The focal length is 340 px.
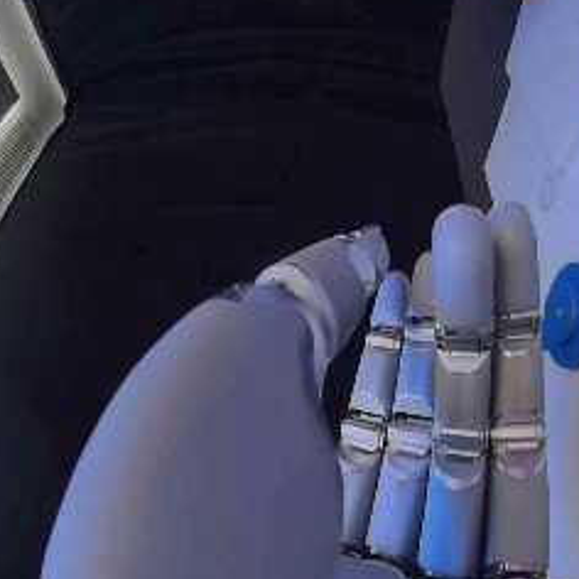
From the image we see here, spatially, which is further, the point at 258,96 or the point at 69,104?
the point at 69,104

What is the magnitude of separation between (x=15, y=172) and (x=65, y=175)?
0.39 m

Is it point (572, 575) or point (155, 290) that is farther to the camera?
point (155, 290)

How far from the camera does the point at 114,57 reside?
53.65 inches

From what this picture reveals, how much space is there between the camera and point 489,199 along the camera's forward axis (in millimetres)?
375

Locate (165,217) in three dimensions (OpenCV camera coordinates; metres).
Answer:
(-0.381, -0.187, 0.987)

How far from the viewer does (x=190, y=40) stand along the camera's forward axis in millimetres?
1270

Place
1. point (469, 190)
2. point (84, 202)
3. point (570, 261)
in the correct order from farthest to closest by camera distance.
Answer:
point (84, 202), point (469, 190), point (570, 261)

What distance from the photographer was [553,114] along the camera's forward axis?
205 mm

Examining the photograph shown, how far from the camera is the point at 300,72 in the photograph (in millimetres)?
1169

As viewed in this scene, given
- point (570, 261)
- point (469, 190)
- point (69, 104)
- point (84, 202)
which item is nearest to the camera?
point (570, 261)

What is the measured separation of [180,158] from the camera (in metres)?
1.09

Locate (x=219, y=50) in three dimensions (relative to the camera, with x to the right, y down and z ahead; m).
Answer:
(-0.290, -0.809, 1.267)

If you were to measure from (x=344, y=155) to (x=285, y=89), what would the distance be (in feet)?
1.19

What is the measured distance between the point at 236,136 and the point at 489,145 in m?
0.87

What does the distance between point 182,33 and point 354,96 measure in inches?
30.96

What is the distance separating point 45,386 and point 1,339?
0.33 metres

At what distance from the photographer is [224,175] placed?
1.02 metres

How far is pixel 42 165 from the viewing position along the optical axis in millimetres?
1294

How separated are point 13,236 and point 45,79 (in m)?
0.78

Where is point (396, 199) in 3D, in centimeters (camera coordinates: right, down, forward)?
(28.9, -20.3, 87.9)

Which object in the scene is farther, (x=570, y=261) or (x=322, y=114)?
(x=322, y=114)

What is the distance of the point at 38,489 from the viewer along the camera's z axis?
2.255 ft
